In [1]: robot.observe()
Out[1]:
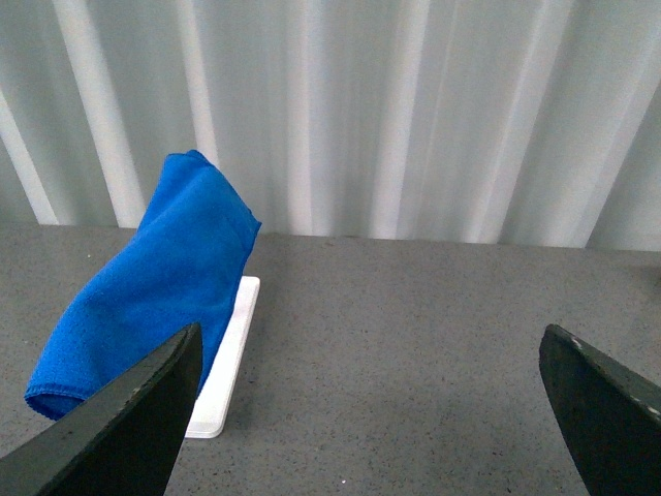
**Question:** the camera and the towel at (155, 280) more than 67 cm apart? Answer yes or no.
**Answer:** No.

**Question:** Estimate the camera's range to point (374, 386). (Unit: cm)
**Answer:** Approx. 42.3 cm.

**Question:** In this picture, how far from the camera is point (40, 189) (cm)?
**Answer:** Approx. 65.1 cm.

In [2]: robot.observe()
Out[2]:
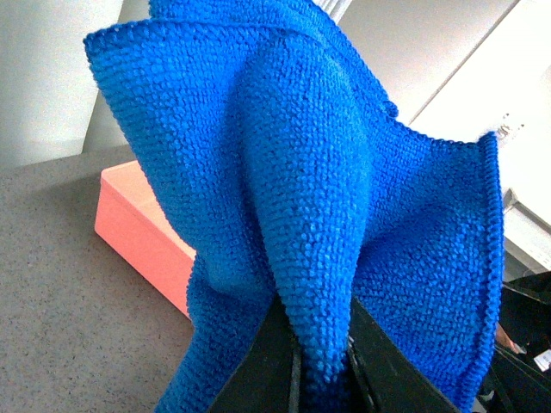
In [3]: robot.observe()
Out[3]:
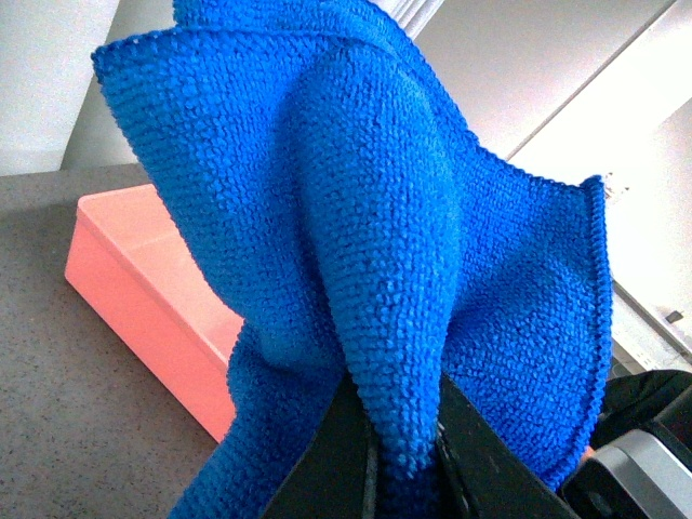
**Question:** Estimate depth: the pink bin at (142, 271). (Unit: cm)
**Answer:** Approx. 37.7 cm.

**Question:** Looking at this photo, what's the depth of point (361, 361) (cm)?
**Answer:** Approx. 7.2 cm.

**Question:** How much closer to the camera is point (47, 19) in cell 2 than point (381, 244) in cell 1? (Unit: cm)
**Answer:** 29.3 cm.

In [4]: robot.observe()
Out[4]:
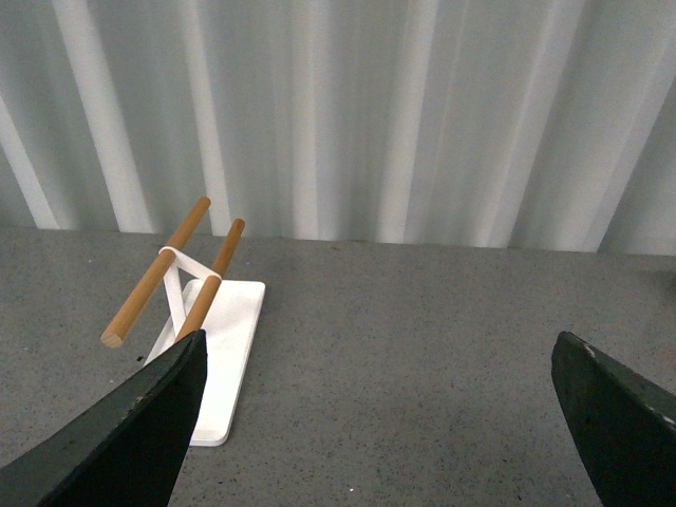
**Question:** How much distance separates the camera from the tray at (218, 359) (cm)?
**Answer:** Approx. 45.2 cm.

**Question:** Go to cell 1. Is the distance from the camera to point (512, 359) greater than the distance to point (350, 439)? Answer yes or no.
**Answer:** Yes.

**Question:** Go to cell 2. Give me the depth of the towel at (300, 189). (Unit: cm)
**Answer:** Approx. 7.6 cm.

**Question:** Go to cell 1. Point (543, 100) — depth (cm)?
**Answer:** Approx. 58.2 cm.

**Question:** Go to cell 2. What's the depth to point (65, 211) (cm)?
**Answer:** Approx. 45.9 cm.

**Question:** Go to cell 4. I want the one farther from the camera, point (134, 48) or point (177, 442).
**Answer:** Point (134, 48).

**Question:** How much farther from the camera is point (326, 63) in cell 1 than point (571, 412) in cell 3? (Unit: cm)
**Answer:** 44.9 cm.

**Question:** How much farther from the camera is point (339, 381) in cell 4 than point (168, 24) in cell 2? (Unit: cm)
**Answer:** 35.6 cm.

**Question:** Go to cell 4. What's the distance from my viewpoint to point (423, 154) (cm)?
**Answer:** Approx. 60.6 cm.

